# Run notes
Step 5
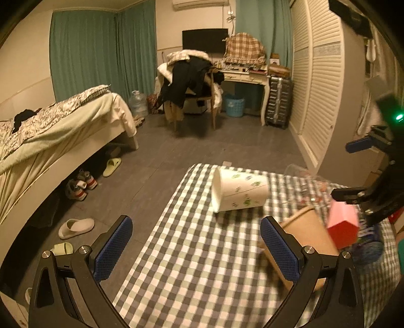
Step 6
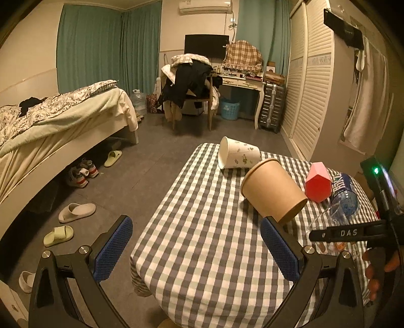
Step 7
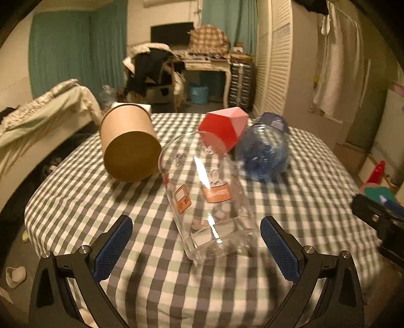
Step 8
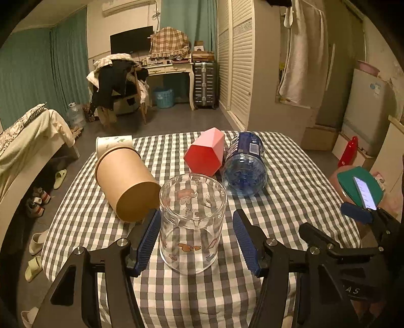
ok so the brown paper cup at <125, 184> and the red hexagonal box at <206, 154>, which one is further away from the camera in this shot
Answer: The red hexagonal box.
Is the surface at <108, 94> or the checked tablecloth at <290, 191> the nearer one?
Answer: The checked tablecloth at <290, 191>.
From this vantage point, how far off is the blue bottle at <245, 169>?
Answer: 0.220 m.
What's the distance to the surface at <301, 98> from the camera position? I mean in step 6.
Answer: 1.348 m.
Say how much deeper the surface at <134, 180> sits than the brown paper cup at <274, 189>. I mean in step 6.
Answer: 0.892 m.
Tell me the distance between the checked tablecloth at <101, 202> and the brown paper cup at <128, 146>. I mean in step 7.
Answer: 0.079 m.
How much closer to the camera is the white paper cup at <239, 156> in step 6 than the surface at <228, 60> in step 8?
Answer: 1.169 m.
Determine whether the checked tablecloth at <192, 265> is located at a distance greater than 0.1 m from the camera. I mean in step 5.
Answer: Yes.
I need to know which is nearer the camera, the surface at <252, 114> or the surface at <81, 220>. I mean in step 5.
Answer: The surface at <81, 220>.
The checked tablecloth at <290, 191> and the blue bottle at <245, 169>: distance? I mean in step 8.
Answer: 0.113 m.
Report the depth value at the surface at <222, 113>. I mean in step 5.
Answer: 2.297 m.
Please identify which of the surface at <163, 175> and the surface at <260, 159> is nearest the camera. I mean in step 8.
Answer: The surface at <260, 159>.
